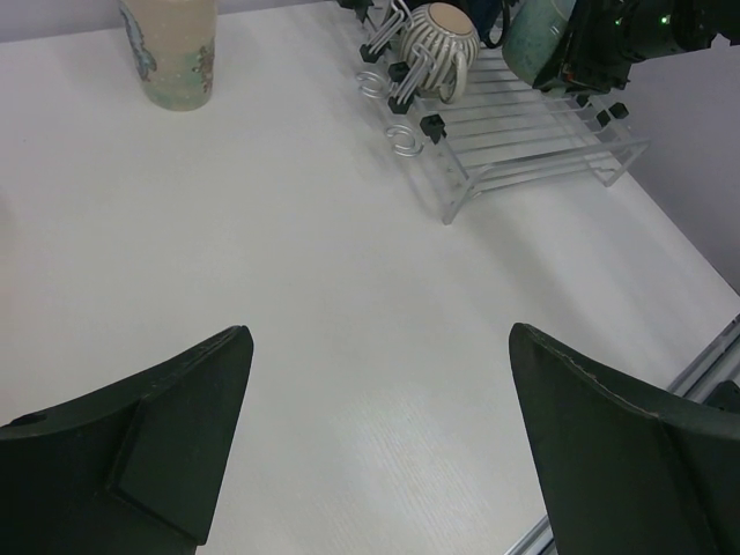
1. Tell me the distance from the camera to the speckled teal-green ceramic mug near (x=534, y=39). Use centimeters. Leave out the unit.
54.0
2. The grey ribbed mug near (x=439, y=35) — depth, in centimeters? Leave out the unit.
52.7
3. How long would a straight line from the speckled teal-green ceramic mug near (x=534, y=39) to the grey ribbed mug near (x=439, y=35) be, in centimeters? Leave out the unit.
11.7
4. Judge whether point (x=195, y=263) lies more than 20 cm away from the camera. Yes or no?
yes
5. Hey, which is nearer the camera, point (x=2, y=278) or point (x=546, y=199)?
point (x=2, y=278)
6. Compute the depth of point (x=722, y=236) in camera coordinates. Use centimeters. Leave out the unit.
67.2
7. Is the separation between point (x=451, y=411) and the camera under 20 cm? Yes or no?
no
